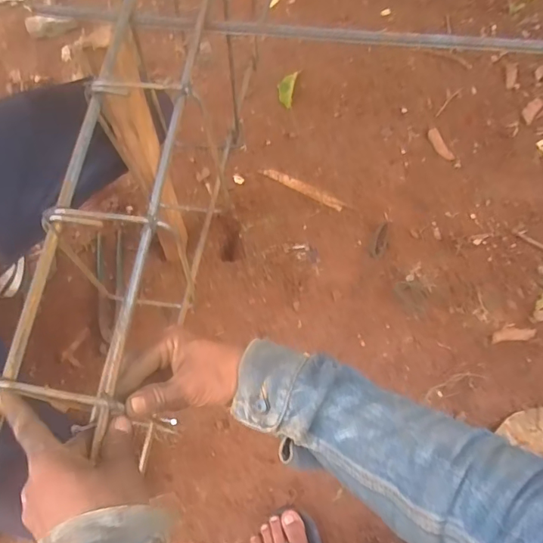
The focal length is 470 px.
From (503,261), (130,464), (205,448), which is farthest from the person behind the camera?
(503,261)

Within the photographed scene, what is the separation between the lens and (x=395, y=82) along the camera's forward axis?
97.8cm

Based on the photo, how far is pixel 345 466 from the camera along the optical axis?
0.337 meters

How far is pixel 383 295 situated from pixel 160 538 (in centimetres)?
58.1

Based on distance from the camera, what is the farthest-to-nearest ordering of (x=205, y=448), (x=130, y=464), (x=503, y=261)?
(x=503, y=261) > (x=205, y=448) > (x=130, y=464)

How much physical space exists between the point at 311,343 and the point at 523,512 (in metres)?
0.519

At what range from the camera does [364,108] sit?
96.8cm

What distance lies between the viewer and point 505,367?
2.459ft

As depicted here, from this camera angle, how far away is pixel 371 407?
1.120 feet

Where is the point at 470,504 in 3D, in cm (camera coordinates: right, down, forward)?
(12.1, 14.2, 28.8)

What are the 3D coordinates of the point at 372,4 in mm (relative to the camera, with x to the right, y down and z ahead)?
(229, -604, 1069)

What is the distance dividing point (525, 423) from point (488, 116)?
0.592m

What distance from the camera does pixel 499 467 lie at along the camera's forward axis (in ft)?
0.960

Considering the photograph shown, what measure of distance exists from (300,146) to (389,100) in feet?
0.689

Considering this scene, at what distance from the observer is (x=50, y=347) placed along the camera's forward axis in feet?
2.680

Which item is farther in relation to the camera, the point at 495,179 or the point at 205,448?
the point at 495,179

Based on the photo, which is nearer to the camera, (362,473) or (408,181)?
(362,473)

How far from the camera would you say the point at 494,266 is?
2.682 ft

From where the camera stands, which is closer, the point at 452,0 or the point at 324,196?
the point at 324,196

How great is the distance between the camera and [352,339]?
781mm

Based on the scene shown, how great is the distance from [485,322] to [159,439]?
560 mm

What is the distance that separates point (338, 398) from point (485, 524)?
11.9cm

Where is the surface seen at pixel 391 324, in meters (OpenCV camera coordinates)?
(0.199, 0.087, 0.785)
